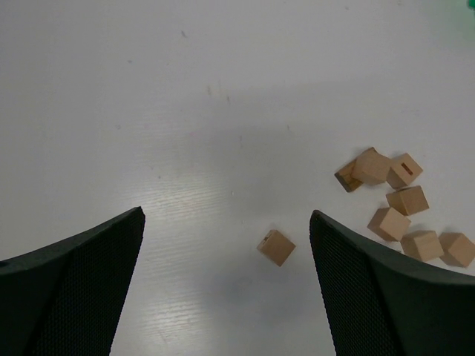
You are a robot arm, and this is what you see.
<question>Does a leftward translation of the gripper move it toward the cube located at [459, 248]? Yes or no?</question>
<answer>No</answer>
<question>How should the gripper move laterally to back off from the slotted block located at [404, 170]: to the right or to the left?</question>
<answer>Left</answer>
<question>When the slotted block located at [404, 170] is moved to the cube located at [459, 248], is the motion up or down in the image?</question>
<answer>Down</answer>
